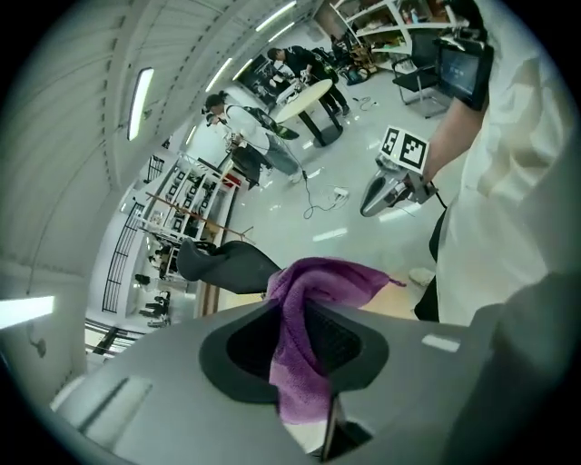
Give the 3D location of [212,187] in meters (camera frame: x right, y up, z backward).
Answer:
(-2.167, 1.246, -3.432)

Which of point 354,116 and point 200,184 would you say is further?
point 200,184

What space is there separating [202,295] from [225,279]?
2718 mm

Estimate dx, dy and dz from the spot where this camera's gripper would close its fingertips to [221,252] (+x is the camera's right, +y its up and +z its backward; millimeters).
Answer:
(-288, -29, -413)

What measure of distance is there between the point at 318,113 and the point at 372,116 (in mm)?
1546

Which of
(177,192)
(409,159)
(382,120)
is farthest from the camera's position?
(177,192)

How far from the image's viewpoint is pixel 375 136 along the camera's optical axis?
1399 mm

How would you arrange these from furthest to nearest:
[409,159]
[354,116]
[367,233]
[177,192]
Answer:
[177,192] → [354,116] → [367,233] → [409,159]

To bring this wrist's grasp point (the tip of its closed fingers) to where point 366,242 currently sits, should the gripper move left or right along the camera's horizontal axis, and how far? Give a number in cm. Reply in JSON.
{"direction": "right", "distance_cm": 66.8}

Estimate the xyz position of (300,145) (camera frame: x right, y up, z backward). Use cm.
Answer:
(20.9, 171.9, -245.6)

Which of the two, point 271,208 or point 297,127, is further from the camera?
point 297,127

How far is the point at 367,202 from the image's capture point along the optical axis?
28.7 centimetres

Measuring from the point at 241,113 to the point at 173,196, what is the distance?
2347 mm

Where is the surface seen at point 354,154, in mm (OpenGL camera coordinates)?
(822, 993, -1528)

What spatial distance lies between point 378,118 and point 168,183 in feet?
13.89

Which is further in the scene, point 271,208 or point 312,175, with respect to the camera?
point 271,208

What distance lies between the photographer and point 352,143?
5.282ft

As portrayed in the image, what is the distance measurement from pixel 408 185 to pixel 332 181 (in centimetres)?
153.6

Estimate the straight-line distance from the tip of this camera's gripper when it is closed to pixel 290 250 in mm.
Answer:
1565

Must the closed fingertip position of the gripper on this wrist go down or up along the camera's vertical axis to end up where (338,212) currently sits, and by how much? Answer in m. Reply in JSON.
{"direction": "up", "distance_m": 0.268}

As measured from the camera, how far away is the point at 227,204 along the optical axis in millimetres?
3477

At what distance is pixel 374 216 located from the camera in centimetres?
114.9

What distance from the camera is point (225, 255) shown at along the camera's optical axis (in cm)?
50.2

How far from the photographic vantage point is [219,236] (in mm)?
3035

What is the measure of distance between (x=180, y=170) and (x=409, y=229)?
14.119ft

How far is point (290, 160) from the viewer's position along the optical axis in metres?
1.88

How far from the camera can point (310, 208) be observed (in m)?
1.70
